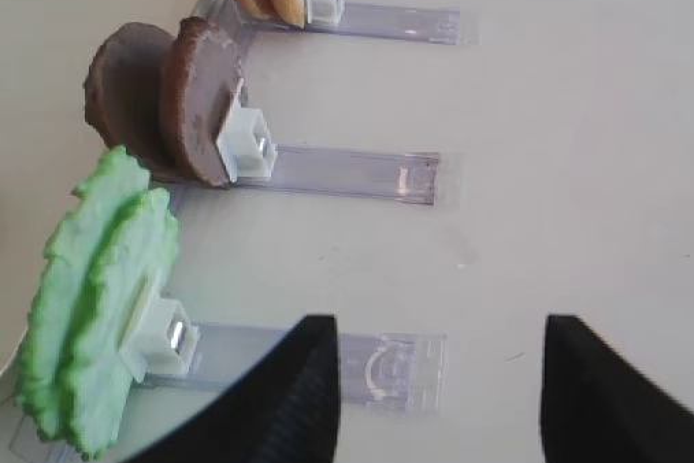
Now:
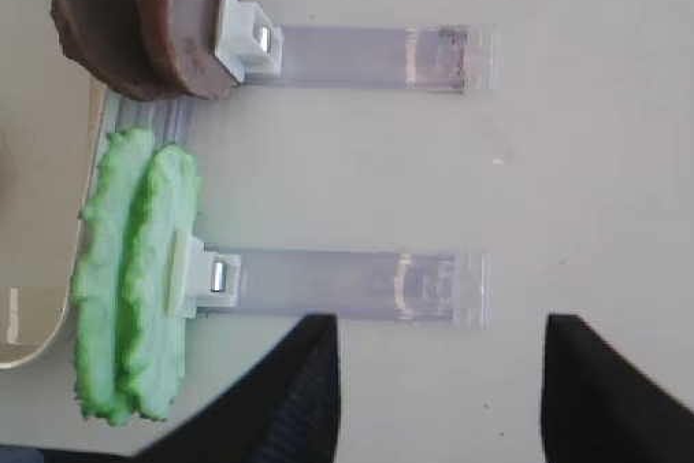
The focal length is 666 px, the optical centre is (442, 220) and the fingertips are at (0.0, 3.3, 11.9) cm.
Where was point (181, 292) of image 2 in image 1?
[137, 327]
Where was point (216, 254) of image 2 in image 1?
[180, 305]
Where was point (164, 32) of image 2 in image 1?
[179, 98]
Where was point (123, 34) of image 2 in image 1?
[140, 114]
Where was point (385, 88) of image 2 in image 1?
[362, 198]
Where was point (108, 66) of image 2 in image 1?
[120, 131]
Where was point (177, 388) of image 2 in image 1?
[106, 446]
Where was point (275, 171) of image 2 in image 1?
[251, 260]
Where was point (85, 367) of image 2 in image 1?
[31, 350]
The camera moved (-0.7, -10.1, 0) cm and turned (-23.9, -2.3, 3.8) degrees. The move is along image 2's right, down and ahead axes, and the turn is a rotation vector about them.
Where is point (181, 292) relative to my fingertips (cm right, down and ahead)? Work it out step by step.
Same point in image 1: (137, 327)
Lens distortion: small
Corrected for the turn = (137, 327) rotated by (23.9, 2.3, -3.8) degrees = (163, 65)
Disparity in y = 65 - 292 = -227 px
Pixels from centre = 65 - 220 = -155 px
Depth = (focal length · move down - pixels from centre · move ahead) / disparity = (666 · (-10.1) - (-155) · 0) / (-227) = (-6726.6 - 0) / (-227) = -6726.6 / (-227) = 29.6 cm
Right of the camera = (x - centre x) · depth / focal length = (181 - 442) · 29.6 / 666 = -11.6 cm
Down from the camera = (y - centre y) · depth / focal length = (292 - 220) · 29.6 / 666 = 3.2 cm
Offset = (right, down, depth) - fingertips = (-11.6, 3.2, 29.6) - (0.0, 3.3, 11.9) = (-11.6, -0.1, 17.7) cm
Between the fingers? no
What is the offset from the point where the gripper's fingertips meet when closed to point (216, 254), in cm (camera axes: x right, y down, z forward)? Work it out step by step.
Same point in image 1: (180, 305)
Lens distortion: small
Corrected for the turn = (180, 305) rotated by (23.9, 2.3, -3.8) degrees = (200, 39)
Disparity in y = 39 - 254 = -215 px
Pixels from centre = 39 - 220 = -181 px
Depth = (focal length · move down - pixels from centre · move ahead) / disparity = (666 · (-10.1) - (-181) · 0) / (-215) = (-6726.6 - 0) / (-215) = -6726.6 / (-215) = 31.3 cm
Right of the camera ≈ -10.5 cm
Down from the camera ≈ 1.5 cm
Offset = (right, down, depth) - fingertips = (-10.5, 1.5, 31.3) - (0.0, 3.3, 11.9) = (-10.5, -1.8, 19.4) cm
Between the fingers? no
